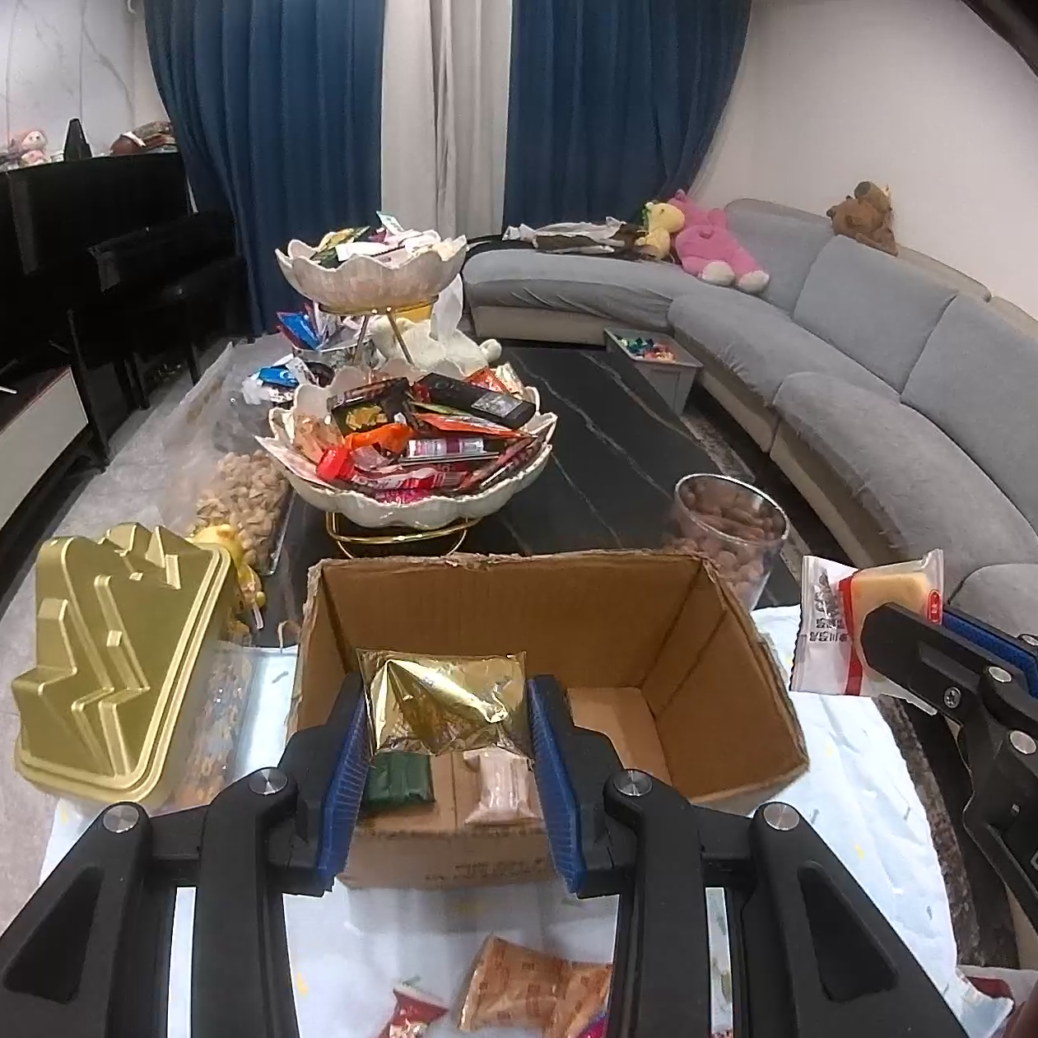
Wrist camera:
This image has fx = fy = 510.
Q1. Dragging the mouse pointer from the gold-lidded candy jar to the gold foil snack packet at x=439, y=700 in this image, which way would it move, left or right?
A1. right

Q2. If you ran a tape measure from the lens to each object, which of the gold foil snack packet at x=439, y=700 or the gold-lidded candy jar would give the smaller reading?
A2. the gold foil snack packet

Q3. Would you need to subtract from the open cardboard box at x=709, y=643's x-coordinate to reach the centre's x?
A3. yes

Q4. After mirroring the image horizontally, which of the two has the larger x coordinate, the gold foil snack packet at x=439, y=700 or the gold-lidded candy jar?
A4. the gold-lidded candy jar

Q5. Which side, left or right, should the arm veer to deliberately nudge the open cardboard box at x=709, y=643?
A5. right

